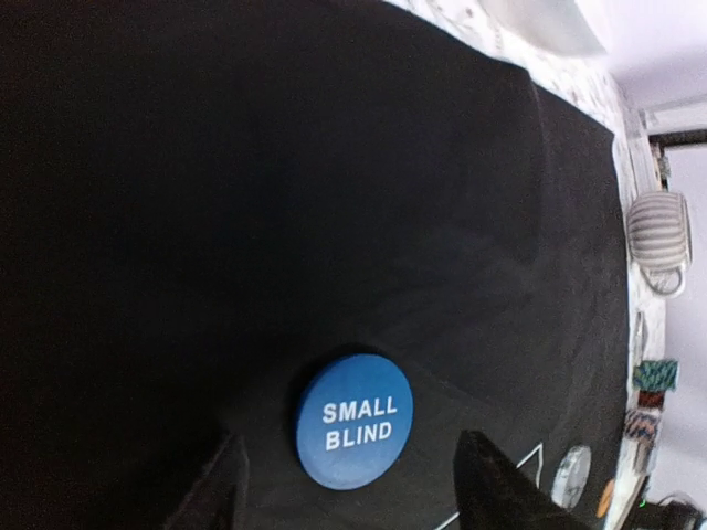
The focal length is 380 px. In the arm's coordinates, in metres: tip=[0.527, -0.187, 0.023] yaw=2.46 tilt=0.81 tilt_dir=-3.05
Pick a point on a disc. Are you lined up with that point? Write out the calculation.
Disc: at (354, 421)
Going straight down, the gripper lands at: (317, 431)
Error right in the picture: about 0.014 m
Error up in the picture: about 0.001 m
Picture right, in the arm's axes = (cos(yaw), sin(yaw)) = (cos(2.46), sin(2.46)) = (-0.777, 0.630)
Picture up, in the arm's axes = (-sin(yaw), cos(yaw)) = (-0.630, -0.777)
Move = error right * picture right + error up * picture up = 0.014 * (-0.777, 0.630) + 0.001 * (-0.630, -0.777) = (-0.012, 0.008) m
Goal = tip + move = (0.527, -0.187) + (-0.012, 0.008) = (0.515, -0.179) m
Distance to move = sqrt((-0.012)^2 + 0.008^2) = 0.014 m
Lined up (within 0.02 m)? 0.014 < 0.02, so yes
